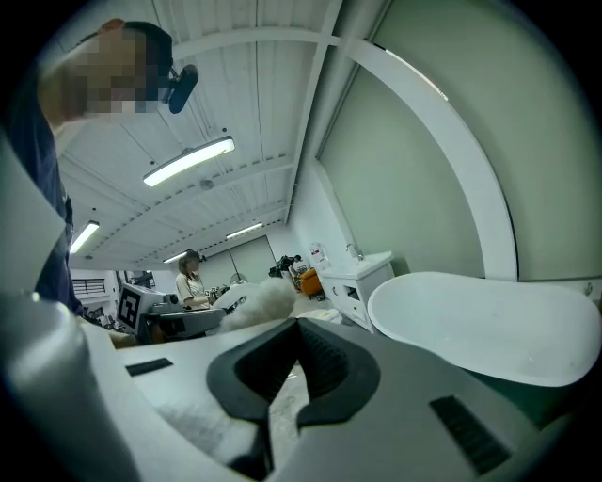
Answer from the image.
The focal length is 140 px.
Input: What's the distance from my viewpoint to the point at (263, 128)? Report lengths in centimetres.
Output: 150
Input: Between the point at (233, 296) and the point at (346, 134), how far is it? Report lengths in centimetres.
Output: 185
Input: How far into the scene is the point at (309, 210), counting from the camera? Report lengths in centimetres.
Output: 285
